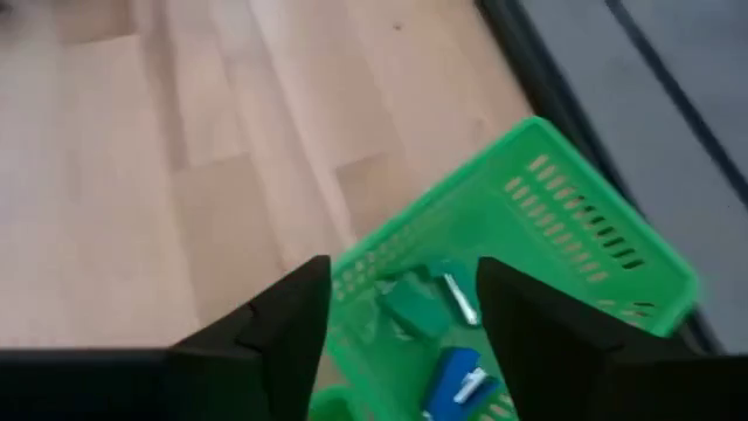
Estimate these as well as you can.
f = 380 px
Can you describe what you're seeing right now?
I see a bright green slotted basket holding small blue and green objects, with a pale wood-look surface on one side, a dark grey surface on the other, and my black gripper fingers in the foreground.
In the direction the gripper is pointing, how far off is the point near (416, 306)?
approx. 2.9 inches
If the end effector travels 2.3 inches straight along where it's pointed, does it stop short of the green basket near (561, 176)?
yep
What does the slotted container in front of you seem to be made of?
It seems to be made of plastic.
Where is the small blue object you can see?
The small blue object is inside the green basket.
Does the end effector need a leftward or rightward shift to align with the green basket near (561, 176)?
right
